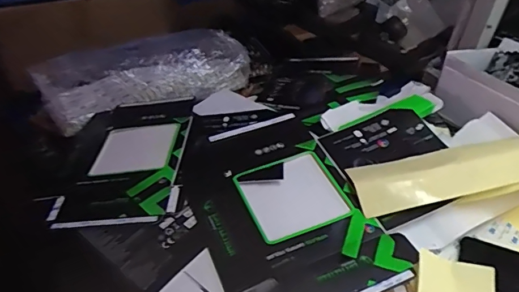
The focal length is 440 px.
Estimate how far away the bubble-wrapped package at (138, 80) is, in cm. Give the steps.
Opposite edges: (42, 101), (244, 47)
True size ≈ 40.1 cm
Size in pixels = √((244 - 42)² + (101 - 47)²) = 209 px
Distance = focal length · true size / size in pixels = 440 · 40.1 / 209 = 84.4 cm
